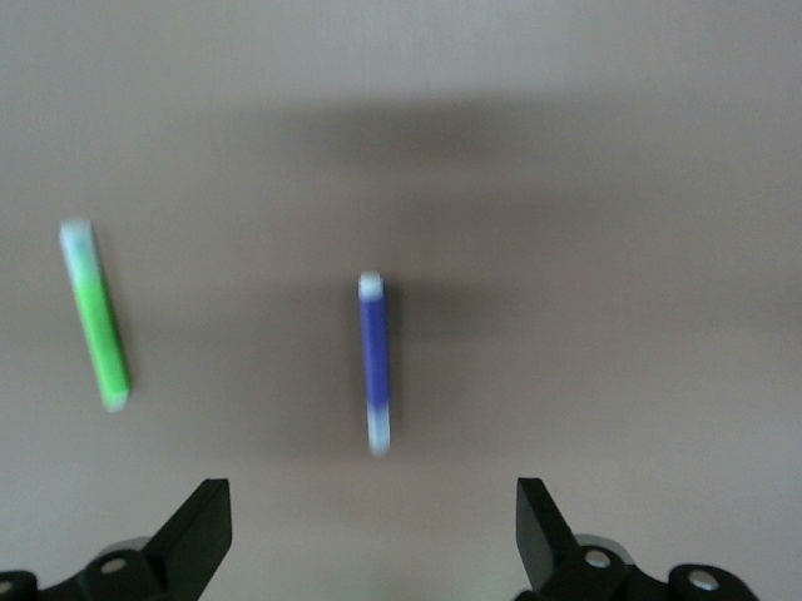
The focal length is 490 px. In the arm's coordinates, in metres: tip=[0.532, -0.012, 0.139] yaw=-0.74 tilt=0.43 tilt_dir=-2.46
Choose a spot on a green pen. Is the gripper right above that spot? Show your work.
Green pen: pixel (79, 249)
Spot straight below the gripper: (403, 282)
Gap right in the image ≈ -0.198 m
Gap up in the image ≈ 0.025 m
Image right, in the arm's axes = (cos(yaw), sin(yaw)) = (cos(-0.74), sin(-0.74)) = (0.738, -0.674)
Image up, in the arm's axes = (-sin(yaw), cos(yaw)) = (0.674, 0.738)
Move = gap right × image right + gap up × image up = -0.198 × (0.738, -0.674) + 0.025 × (0.674, 0.738) = (-0.129, 0.152) m
Goal = tip + move = (0.532, -0.012) + (-0.129, 0.152) = (0.403, 0.140) m
Distance to move = √((-0.129)² + 0.152²) = 0.199 m
Lined up (within 0.02 m)? 0.199 ≥ 0.02, so no
